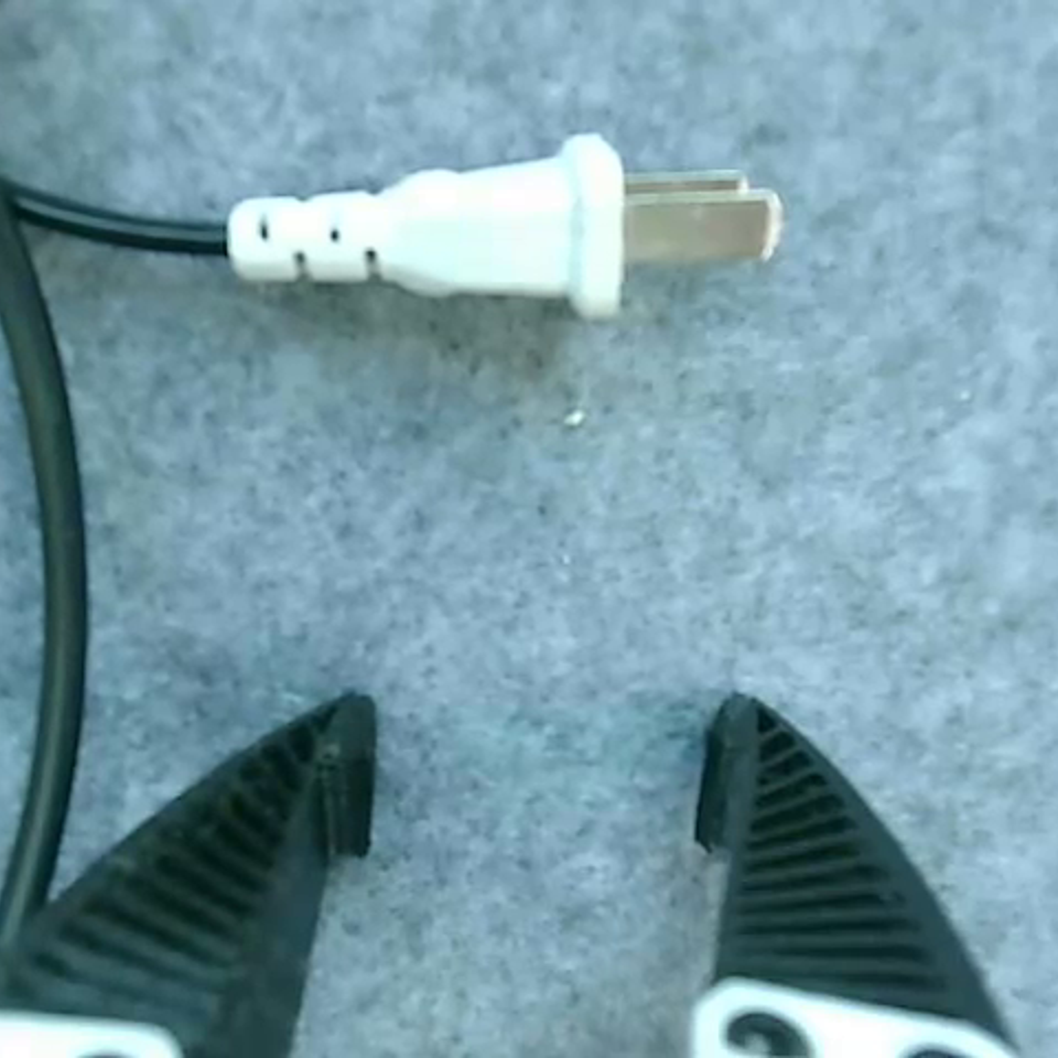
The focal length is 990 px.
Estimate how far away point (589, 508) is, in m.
0.128
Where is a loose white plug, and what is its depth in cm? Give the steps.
Location: (463, 221)
Opposite edges: (309, 196), (776, 245)
Apparent span = sqrt((776 - 309)**2 + (245 - 196)**2) = 470 px
True span ~ 5.2 cm
Depth = focal length * true span / apparent span = 990 * 5.2 / 470 = 11.0 cm
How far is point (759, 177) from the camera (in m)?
0.123
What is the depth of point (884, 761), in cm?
13.4
